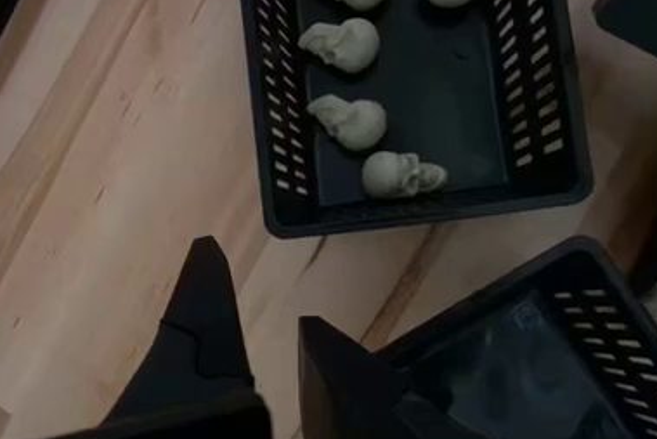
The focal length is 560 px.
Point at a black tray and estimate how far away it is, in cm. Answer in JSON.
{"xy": [468, 77], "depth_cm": 24.7}
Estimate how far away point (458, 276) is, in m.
0.246
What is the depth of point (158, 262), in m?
0.275
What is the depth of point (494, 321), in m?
0.241
